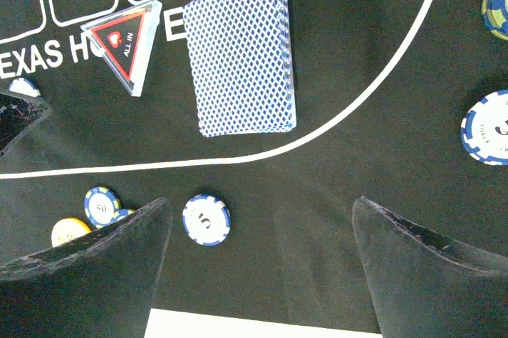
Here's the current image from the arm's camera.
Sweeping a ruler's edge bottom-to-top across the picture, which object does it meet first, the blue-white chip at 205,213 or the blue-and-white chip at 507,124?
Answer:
the blue-white chip
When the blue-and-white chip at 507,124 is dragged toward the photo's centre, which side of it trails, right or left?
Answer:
right
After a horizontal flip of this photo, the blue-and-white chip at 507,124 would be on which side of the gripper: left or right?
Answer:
left
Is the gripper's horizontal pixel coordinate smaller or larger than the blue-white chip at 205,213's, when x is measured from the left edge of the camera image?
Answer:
larger
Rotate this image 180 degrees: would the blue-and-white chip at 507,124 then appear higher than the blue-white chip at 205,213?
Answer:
no
